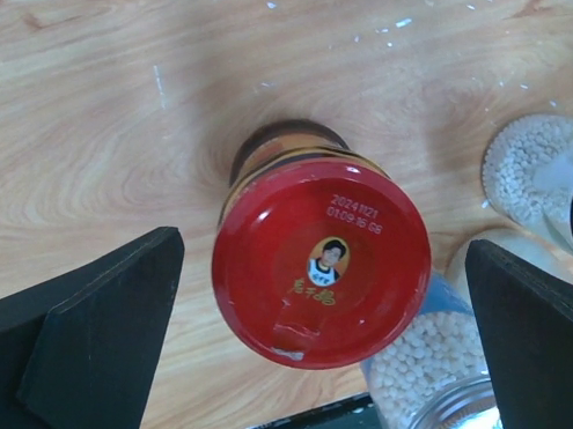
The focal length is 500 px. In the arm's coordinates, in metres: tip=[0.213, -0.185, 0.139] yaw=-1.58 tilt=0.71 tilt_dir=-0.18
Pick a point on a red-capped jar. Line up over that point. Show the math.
Red-capped jar: at (323, 248)
Going straight down, the gripper lands at: (321, 246)
Error right in the picture ≈ 0.000 m
Error up in the picture ≈ 0.002 m
Picture right, in the arm's axes = (cos(yaw), sin(yaw)) = (cos(-1.58), sin(-1.58)) = (-0.009, -1.000)
Picture up, in the arm's axes = (-sin(yaw), cos(yaw)) = (1.000, -0.009)
Move = error right · picture right + error up · picture up = 0.000 · (-0.009, -1.000) + 0.002 · (1.000, -0.009) = (0.002, 0.000) m
New position = tip + move = (0.213, -0.185) + (0.002, 0.000) = (0.215, -0.185) m
Distance to move = √(0.002² + 0.000²) = 0.002 m
Lined up before moving (within 0.02 m)? 0.002 < 0.02, so yes
